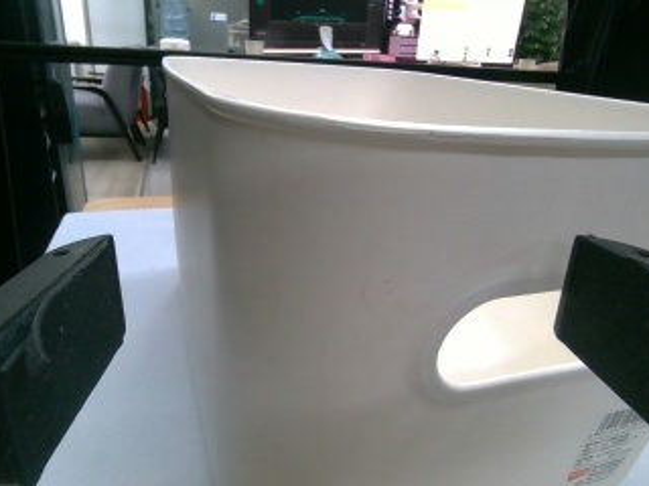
What's the camera depth reading for the barcode sticker at (607, 450)? [centimetres] A rough figure will do. Number only. 16
Looking at this photo, what's the depth of the bin wall at (349, 203)? [centimetres] A rough figure will do. Number only. 9
How far away does the spot at pixel (224, 250) sit from the point where this was shot? [centimetres] A rough figure will do. Number only. 10
Camera distance of the spot at pixel (609, 23)? [centimetres] A rough figure will do. Number only. 144
Estimate the real-world distance between the spot at pixel (473, 282) and the bin wall at (349, 203). [centimetres] A rough figure will do. Number only. 4
depth from camera for the spot at pixel (572, 379)
[centimetres] A rough figure will do. Number only. 13
Given the spot at pixel (473, 282) and the spot at pixel (625, 63), return the one closer to the camera. spot at pixel (473, 282)
